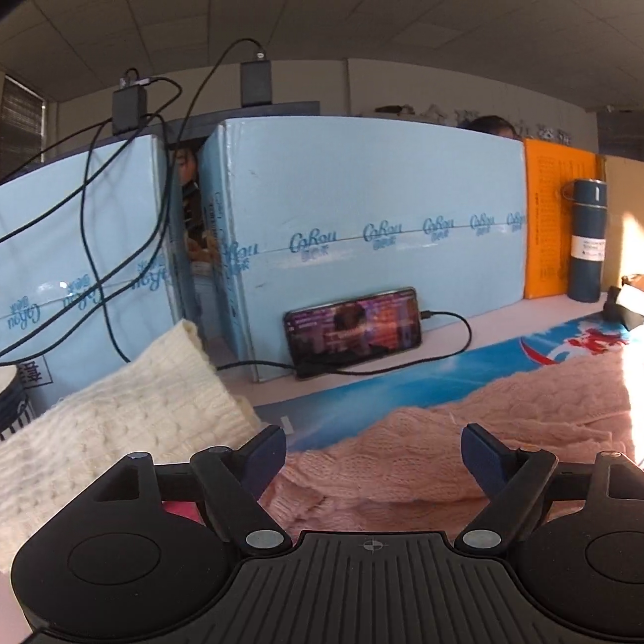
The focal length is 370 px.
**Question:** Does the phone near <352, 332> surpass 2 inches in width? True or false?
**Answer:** True.

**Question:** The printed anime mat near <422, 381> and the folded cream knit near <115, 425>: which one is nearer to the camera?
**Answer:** The folded cream knit.

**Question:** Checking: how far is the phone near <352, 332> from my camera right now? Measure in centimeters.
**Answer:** ~40.1 centimeters.

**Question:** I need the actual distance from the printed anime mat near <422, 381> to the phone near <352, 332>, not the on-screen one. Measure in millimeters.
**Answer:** ~95 millimeters.

